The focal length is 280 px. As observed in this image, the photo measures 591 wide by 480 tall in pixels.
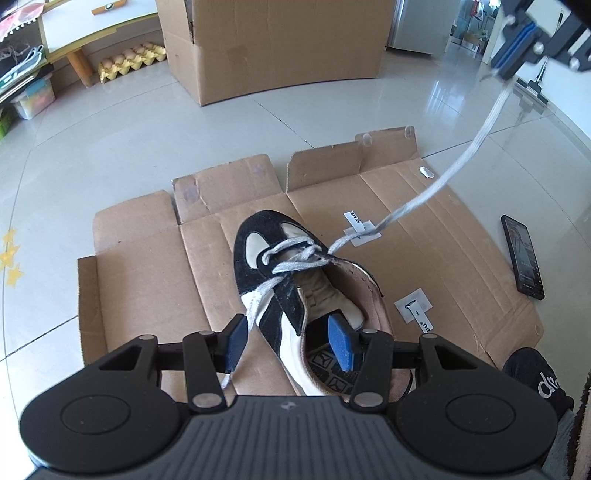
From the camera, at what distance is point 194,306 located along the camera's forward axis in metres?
0.284

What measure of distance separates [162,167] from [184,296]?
245mm

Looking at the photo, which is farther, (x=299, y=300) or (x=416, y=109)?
(x=416, y=109)

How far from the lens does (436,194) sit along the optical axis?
0.411 meters

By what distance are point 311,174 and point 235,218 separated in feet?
0.404

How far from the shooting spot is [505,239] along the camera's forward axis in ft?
1.238

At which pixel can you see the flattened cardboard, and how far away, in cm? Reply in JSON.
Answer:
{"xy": [140, 281], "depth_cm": 29.2}

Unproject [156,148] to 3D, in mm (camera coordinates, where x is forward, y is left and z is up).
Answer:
(441, 243, 196)

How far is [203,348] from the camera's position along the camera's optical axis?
9.2cm

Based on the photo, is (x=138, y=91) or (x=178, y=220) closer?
(x=178, y=220)

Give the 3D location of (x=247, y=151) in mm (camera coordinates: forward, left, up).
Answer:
(441, 69, 175)

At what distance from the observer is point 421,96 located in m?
0.683

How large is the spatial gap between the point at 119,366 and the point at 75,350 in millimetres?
271

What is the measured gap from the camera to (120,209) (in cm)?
32.9

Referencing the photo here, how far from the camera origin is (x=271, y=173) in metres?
0.379

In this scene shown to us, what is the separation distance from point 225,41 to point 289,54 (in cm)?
16.5

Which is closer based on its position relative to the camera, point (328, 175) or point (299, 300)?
point (299, 300)

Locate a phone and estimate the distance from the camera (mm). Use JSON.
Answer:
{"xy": [522, 256], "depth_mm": 345}

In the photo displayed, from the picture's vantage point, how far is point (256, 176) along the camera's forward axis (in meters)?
0.371
